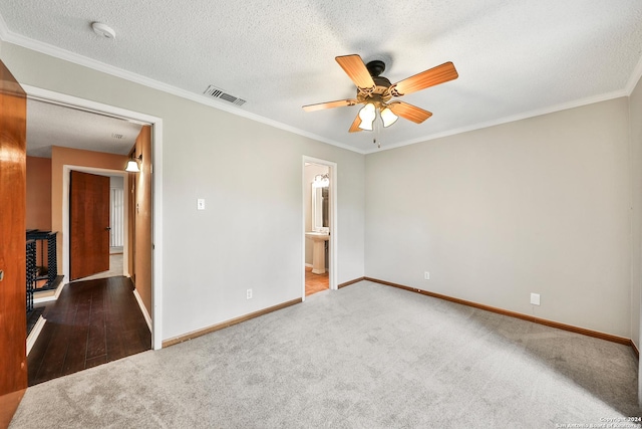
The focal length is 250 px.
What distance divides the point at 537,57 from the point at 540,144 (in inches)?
53.4

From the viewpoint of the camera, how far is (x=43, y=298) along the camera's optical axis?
362 cm

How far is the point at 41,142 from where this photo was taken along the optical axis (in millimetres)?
4086

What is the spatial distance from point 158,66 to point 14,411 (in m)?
2.60

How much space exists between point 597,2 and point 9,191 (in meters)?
3.63

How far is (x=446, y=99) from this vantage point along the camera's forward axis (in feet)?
8.79

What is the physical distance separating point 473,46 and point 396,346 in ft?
8.51

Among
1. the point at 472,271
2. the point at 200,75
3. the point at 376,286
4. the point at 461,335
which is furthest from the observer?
the point at 376,286

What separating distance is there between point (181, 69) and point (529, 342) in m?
4.15

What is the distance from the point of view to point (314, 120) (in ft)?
10.6

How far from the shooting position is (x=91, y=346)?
2.42 meters

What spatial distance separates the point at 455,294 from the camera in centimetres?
362

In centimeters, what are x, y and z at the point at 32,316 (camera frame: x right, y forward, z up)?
(-331, 288, -117)

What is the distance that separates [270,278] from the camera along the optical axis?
10.8ft

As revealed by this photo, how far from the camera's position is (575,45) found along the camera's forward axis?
5.92 ft

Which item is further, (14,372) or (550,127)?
(550,127)

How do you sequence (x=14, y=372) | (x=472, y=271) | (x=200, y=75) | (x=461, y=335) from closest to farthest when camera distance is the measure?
1. (x=14, y=372)
2. (x=200, y=75)
3. (x=461, y=335)
4. (x=472, y=271)

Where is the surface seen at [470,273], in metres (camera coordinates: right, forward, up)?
(2.08, 3.47, -0.82)

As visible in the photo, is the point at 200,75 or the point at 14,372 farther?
the point at 200,75

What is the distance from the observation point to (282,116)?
3119mm

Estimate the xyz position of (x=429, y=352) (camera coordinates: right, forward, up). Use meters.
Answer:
(1.01, 2.33, -1.27)

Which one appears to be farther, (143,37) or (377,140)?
(377,140)

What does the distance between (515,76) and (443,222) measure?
79.4 inches
